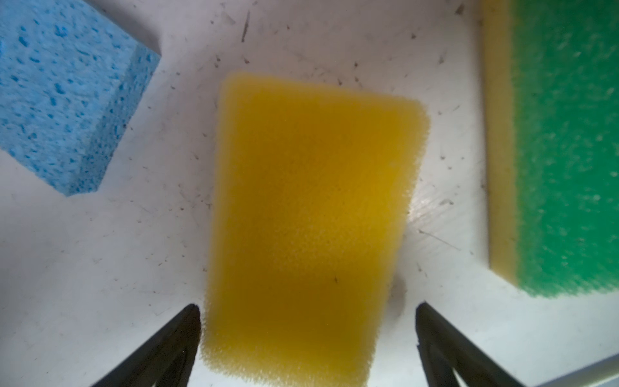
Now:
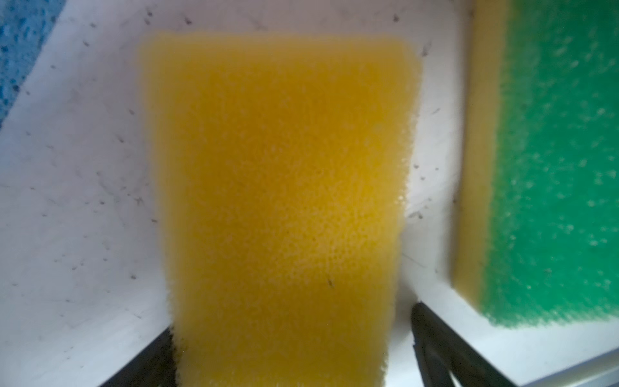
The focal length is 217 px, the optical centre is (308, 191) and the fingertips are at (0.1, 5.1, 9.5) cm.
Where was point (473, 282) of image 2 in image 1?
[508, 258]
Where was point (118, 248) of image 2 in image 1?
[193, 246]
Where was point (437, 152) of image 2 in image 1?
[461, 143]
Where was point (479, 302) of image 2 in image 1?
[516, 277]
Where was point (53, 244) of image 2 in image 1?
[144, 245]
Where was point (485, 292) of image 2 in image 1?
[520, 266]
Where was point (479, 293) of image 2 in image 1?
[515, 268]
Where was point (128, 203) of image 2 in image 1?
[201, 208]
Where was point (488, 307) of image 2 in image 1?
[525, 280]
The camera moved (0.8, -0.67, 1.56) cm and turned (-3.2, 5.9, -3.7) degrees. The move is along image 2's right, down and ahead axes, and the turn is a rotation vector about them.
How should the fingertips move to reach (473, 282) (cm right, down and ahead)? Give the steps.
Same point in image 1: (508, 258)
Lens distortion: small
Corrected for the turn = (508, 258) rotated by (3.2, -5.9, 3.7) degrees = (464, 251)
Parallax in y = 251 - 282 = -31 px
Pixels from centre = 251 - 191 = 60 px
Depth = (focal length × move down - pixels from centre × move ahead) / parallax = (217 × (-0.67) - 60 × 1.56) / (-31) = (-145.39 - 93.6) / (-31) = -238.99 / (-31) = 7.7 cm
Right of the camera ≈ 5.9 cm
Down from the camera ≈ 3.0 cm
Offset = (right, down, depth) - fingertips = (5.9, 3.0, 7.7) - (0.1, 5.1, 9.5) = (5.8, -2.1, -1.8) cm
If I closed now, would that point be between the fingertips? no
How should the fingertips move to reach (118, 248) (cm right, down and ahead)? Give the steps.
Same point in image 1: (193, 246)
Lens distortion: small
Corrected for the turn = (193, 246) rotated by (3.2, -5.9, 3.7) degrees = (161, 228)
Parallax in x = 161 - 118 = 43 px
Pixels from centre = 161 - 308 = -147 px
Depth = (focal length × move right - pixels from centre × move ahead) / parallax = (217 × 0.8 - (-147) × 1.56) / 43 = (173.6 - (-229.32)) / 43 = 402.92 / 43 = 9.4 cm
Right of the camera ≈ -8.2 cm
Down from the camera ≈ 2.3 cm
Offset = (right, down, depth) - fingertips = (-8.2, 2.3, 9.4) - (0.1, 5.1, 9.5) = (-8.3, -2.8, -0.1) cm
If I closed now, would that point be between the fingertips? no
